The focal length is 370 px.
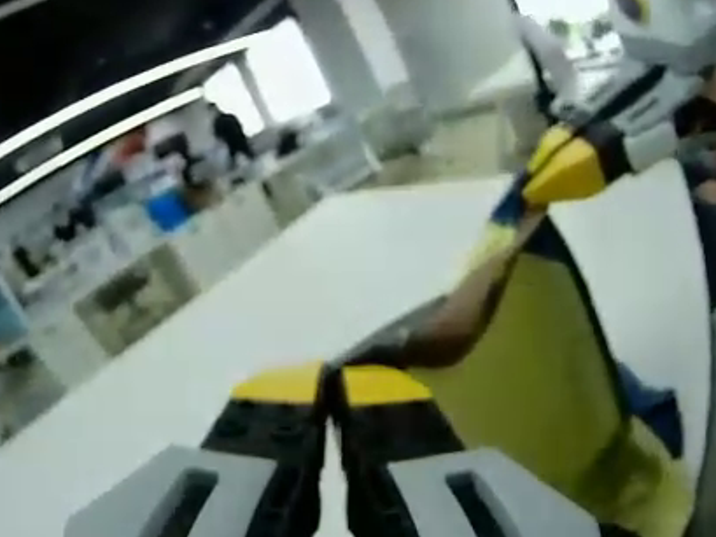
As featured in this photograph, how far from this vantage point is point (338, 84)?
439.7 cm

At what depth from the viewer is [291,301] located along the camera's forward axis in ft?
2.730

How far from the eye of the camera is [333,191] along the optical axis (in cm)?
237.9

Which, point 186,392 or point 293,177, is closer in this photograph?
point 186,392

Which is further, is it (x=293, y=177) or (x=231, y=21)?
(x=231, y=21)

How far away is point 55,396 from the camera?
7.236 ft

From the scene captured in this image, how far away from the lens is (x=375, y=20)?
3915 mm

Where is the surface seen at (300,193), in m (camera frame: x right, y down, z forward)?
(-0.425, -0.552, 2.689)

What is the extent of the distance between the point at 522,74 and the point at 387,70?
8.073 ft

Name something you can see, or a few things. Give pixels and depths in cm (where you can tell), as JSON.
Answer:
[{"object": "yellow garment", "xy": [541, 355]}, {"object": "white table", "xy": [279, 303], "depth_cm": 84.2}]

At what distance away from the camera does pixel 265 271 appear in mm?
1032

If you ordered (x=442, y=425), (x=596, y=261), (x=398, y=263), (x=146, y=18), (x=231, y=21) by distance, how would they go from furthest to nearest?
1. (x=231, y=21)
2. (x=146, y=18)
3. (x=398, y=263)
4. (x=596, y=261)
5. (x=442, y=425)

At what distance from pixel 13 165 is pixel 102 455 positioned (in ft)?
20.299

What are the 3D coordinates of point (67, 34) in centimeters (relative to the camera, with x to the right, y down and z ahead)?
(-253.2, -192.8, 200.6)

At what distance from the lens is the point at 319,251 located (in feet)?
3.322

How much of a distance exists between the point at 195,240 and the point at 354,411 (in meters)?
2.449

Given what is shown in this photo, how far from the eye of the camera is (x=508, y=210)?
0.683ft

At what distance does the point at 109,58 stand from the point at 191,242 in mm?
2758
